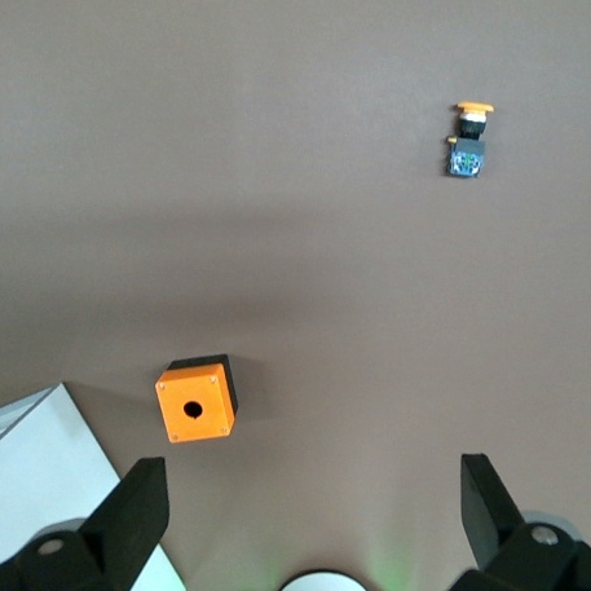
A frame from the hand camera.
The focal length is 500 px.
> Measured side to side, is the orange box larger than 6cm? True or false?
True.
